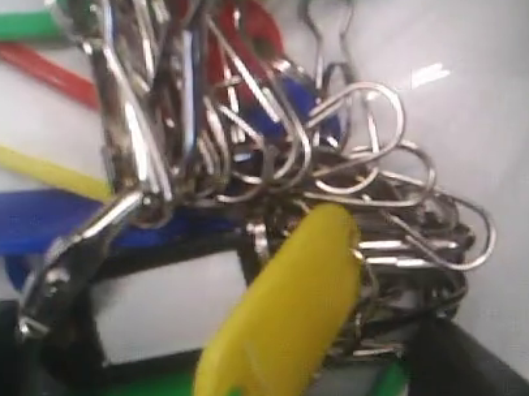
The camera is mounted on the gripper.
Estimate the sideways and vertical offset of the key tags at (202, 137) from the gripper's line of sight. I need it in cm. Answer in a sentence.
The offset is 0.3 centimetres to the left and 4.3 centimetres up.
